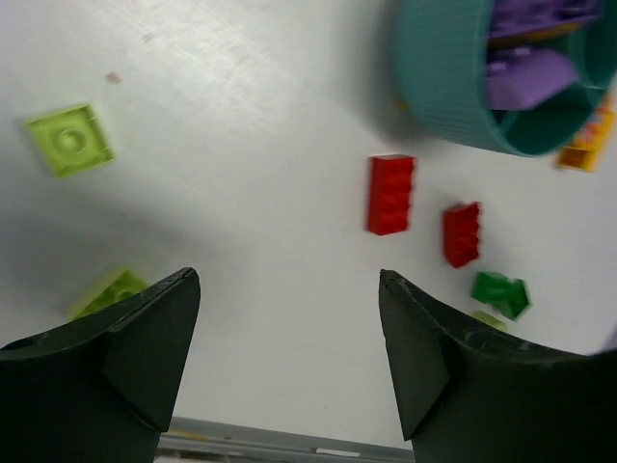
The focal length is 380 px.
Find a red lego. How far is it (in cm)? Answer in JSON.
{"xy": [390, 171], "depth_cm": 29.8}
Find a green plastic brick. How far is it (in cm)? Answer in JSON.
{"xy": [69, 137], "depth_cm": 19.5}
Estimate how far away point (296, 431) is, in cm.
37.7
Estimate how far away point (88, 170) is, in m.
0.221
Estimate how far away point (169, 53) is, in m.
0.221
